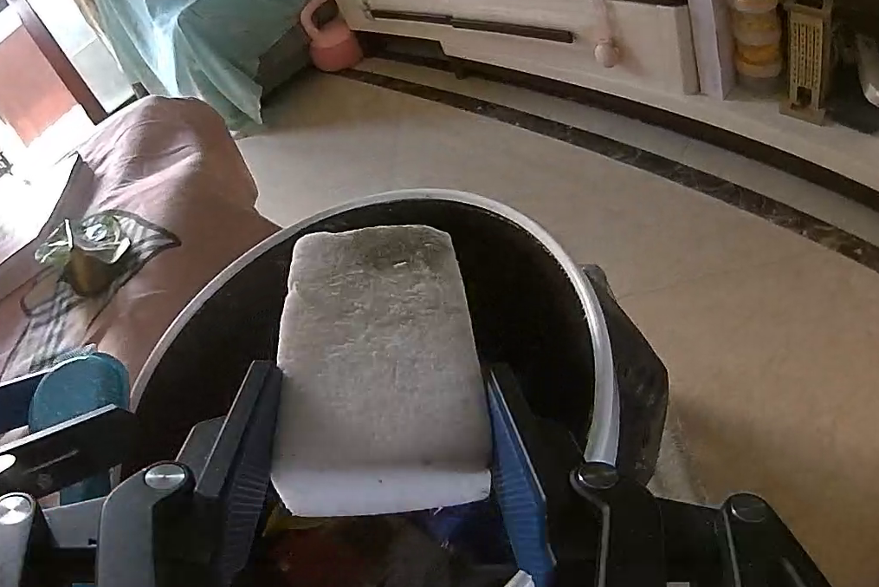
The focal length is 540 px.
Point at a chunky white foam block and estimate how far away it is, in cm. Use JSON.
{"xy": [382, 361], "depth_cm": 11.7}
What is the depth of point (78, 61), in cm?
222.6
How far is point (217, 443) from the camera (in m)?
0.086
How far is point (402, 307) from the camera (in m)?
0.129
